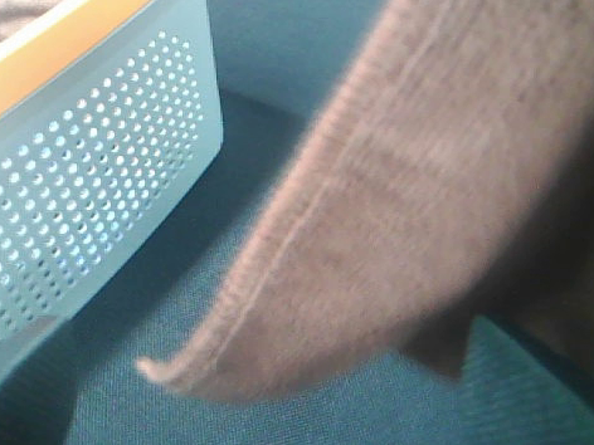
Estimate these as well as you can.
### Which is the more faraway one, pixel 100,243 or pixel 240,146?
Pixel 240,146

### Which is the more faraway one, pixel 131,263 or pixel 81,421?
Pixel 131,263

